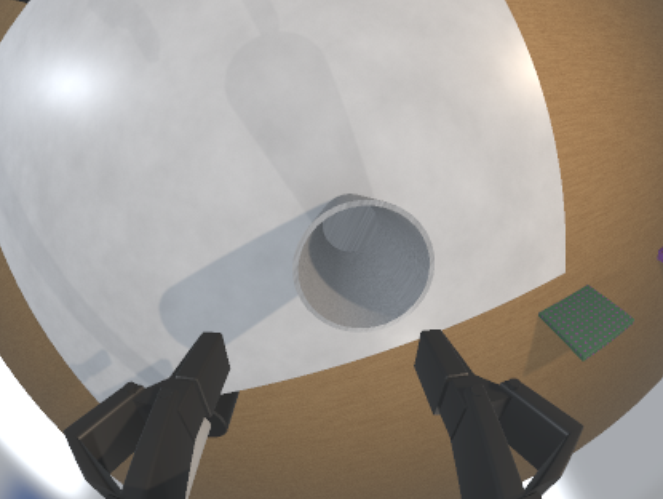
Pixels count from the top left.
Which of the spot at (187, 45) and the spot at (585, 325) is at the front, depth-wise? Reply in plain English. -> Of the spot at (187, 45) and the spot at (585, 325), the lower depth value goes to the spot at (187, 45).
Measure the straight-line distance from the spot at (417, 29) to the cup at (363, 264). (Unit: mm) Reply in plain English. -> A string stretched from the spot at (417, 29) to the cup at (363, 264) would measure 217 millimeters.
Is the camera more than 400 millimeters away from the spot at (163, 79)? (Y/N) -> N
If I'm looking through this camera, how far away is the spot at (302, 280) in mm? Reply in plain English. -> The estimated depth of the spot at (302, 280) from the camera is 155 millimeters.
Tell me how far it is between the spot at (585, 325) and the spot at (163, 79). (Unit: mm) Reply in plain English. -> The direct distance between the spot at (585, 325) and the spot at (163, 79) works out to 1798 millimeters.
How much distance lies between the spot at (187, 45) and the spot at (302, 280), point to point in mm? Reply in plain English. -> Measured in 3D, the distance from the spot at (187, 45) to the spot at (302, 280) is 237 millimeters.
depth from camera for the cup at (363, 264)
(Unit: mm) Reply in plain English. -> The range from the camera to the cup at (363, 264) is 225 millimeters.
